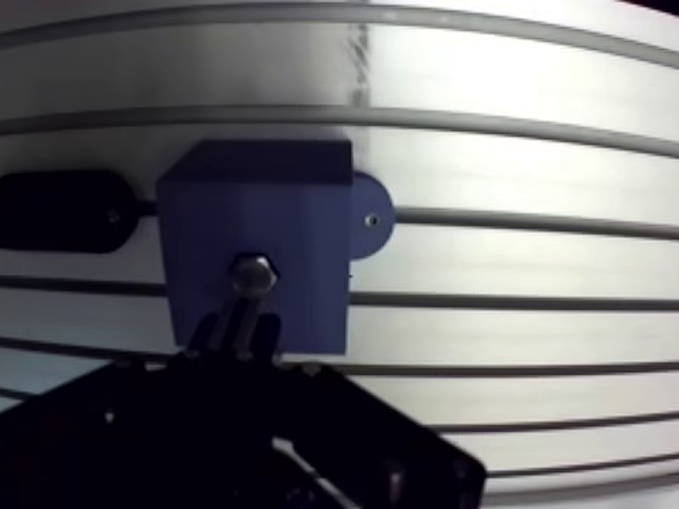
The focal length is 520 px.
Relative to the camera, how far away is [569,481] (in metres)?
0.36

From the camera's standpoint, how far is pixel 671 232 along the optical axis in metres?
0.27

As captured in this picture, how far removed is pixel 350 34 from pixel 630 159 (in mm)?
161

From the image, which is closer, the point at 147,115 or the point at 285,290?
the point at 285,290

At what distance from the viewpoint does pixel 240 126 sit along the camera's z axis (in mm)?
245

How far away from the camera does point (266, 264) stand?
0.642 ft

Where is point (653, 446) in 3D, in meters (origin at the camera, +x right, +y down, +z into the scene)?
(0.253, 0.152, 0.341)

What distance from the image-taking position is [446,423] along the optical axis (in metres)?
0.33

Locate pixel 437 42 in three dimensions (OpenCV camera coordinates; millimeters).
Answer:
(45, -99, 225)

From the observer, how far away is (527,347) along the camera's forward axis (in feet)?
0.98

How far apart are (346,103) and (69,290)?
19.9cm

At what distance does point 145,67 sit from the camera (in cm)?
23.1

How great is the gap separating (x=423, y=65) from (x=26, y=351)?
0.31 meters

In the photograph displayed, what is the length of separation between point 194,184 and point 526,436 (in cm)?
28.1

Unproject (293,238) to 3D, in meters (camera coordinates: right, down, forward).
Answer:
(-0.017, -0.006, 0.194)

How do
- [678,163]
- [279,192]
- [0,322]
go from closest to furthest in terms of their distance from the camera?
[279,192]
[678,163]
[0,322]

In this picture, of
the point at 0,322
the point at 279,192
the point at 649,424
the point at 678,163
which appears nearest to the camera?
the point at 279,192

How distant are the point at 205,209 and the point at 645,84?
0.23m

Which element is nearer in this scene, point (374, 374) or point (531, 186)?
point (531, 186)

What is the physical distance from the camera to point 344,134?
0.807 feet

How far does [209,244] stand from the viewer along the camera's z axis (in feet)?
0.64

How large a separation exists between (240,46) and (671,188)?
9.60 inches

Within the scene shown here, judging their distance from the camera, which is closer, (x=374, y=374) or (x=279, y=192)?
(x=279, y=192)
